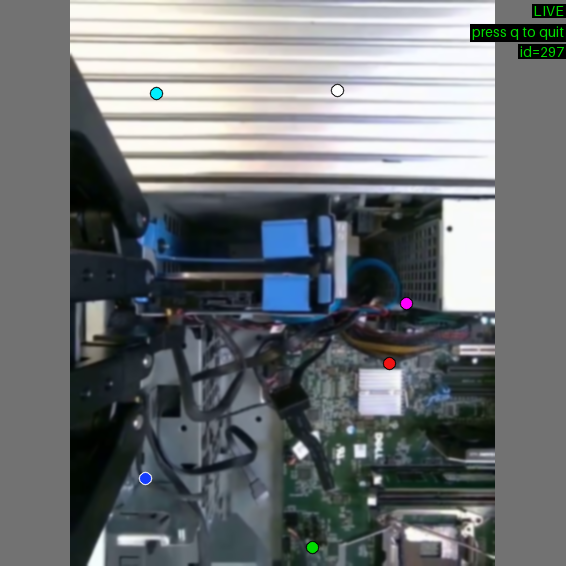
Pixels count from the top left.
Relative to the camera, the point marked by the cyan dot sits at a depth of 35.7 centimetres.
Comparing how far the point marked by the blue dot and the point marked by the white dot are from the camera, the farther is the point marked by the white dot.
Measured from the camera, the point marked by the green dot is 33.3 centimetres away.
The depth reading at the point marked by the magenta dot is 24.0 centimetres.
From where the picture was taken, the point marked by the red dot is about 33.3 centimetres away.
